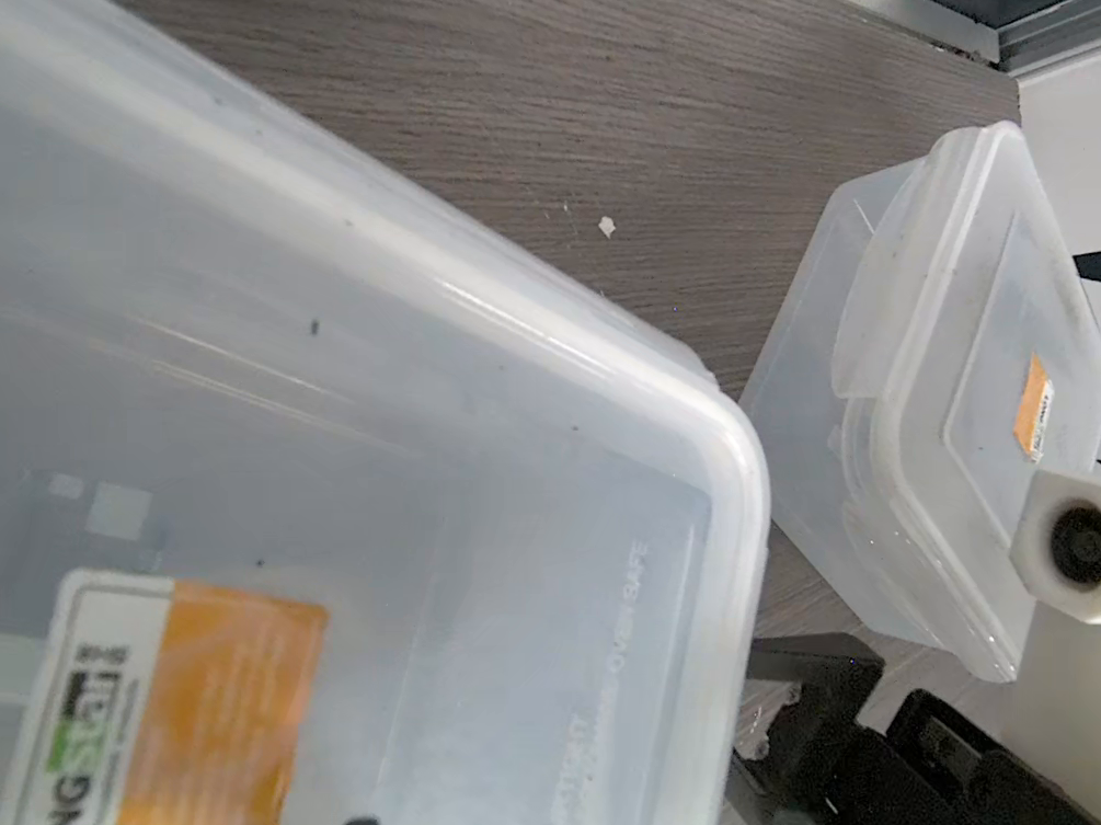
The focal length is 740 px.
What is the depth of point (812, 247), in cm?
34.8
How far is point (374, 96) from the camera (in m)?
0.221
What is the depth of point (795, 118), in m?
0.355
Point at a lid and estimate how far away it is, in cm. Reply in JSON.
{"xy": [971, 375], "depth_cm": 28.4}
